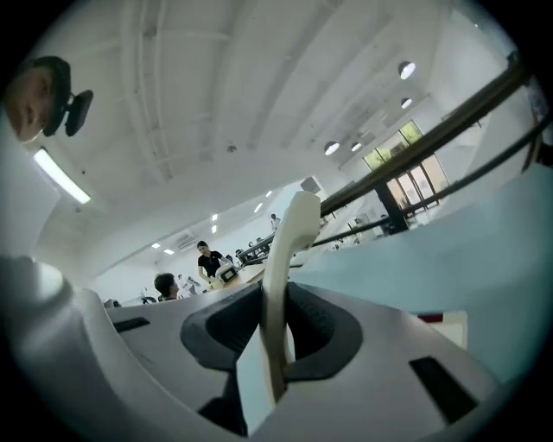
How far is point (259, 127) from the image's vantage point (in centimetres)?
322.3

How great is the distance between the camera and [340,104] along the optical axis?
3.349 metres

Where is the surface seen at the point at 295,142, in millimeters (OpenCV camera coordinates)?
(755, -3009, 4628)

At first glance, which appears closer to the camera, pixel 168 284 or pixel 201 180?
pixel 168 284

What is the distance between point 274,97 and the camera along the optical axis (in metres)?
2.506

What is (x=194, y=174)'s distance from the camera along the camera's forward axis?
3014mm

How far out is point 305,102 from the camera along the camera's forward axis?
2.981 m

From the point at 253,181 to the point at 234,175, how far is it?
0.618m

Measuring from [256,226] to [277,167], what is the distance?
153.93 inches

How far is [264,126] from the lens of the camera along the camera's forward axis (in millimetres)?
3278

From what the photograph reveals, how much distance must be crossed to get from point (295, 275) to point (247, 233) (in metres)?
6.670

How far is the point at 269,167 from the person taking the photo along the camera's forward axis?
14.020ft

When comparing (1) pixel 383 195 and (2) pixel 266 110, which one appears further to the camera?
(2) pixel 266 110

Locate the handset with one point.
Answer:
[282,259]

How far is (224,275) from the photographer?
1.741 metres

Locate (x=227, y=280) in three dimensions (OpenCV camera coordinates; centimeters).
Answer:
(-71.3, 89.3, 174.1)

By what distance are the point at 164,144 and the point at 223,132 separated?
54.44 inches

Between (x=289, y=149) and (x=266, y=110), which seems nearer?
(x=266, y=110)
